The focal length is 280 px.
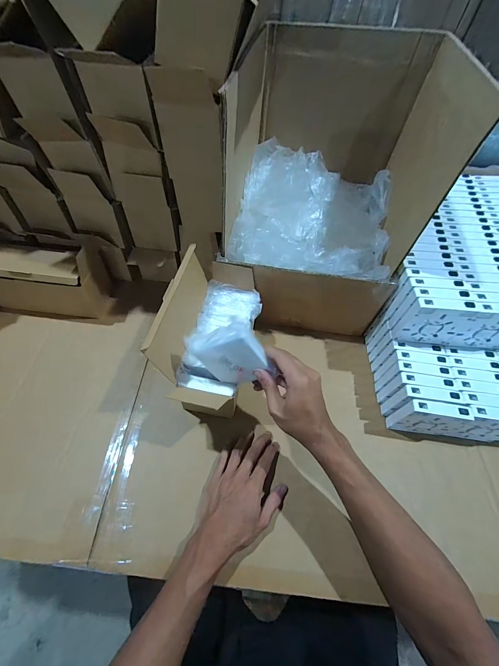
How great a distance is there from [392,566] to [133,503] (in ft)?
1.121

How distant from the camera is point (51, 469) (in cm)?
40.6

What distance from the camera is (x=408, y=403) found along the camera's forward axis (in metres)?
0.443

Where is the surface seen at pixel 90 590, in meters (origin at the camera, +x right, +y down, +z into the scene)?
(-0.515, 0.831, 0.808)

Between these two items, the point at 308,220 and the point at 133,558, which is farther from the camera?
the point at 308,220

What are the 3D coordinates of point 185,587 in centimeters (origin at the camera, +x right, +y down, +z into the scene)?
(-7.6, 30.3, 30.5)

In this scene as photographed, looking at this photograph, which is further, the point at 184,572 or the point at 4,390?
the point at 4,390

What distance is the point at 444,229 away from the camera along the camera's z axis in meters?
0.544

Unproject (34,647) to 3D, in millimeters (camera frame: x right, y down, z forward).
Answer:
(-642, 938, 722)

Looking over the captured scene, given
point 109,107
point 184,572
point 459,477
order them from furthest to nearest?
point 459,477, point 109,107, point 184,572

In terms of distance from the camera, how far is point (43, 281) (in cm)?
49.4

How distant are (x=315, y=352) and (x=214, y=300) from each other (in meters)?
0.227

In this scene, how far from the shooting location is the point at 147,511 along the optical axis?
0.384 metres

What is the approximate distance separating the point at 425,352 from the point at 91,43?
62.2 cm

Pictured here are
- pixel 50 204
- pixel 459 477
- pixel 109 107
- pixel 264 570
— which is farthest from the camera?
pixel 50 204

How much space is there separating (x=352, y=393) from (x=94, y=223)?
604 mm

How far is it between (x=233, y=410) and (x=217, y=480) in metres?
0.120

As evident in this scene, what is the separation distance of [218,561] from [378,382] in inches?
15.43

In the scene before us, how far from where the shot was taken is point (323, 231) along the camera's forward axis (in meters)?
0.544

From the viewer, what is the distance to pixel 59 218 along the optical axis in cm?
54.5

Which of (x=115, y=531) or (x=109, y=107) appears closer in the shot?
(x=115, y=531)

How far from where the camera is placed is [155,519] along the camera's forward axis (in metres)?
0.379

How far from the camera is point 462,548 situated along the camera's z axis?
0.402m
